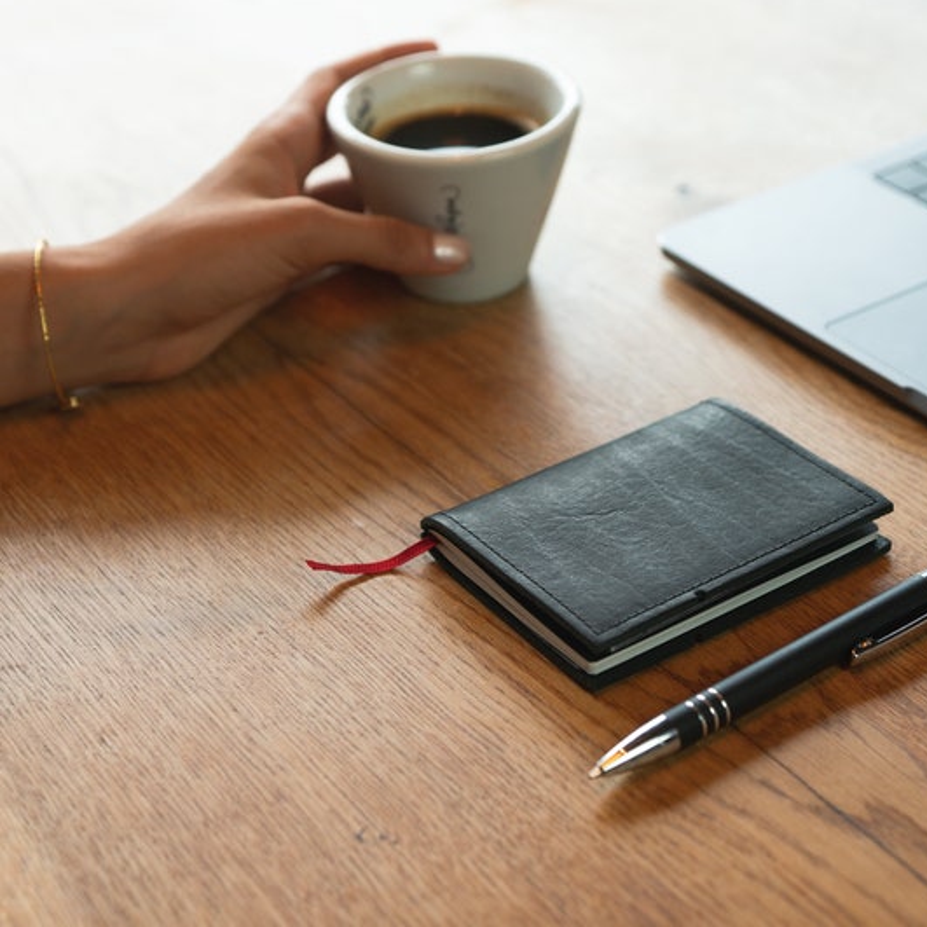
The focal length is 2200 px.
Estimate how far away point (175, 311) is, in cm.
63.0
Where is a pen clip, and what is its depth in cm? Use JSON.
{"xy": [901, 631], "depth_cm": 52.9}
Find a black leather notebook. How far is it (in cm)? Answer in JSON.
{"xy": [657, 540], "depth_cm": 53.8}
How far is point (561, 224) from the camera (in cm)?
71.5
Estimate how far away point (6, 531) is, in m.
0.58
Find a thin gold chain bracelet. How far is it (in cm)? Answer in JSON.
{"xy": [46, 330], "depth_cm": 61.9}
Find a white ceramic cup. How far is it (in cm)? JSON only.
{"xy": [460, 163], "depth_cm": 62.5}
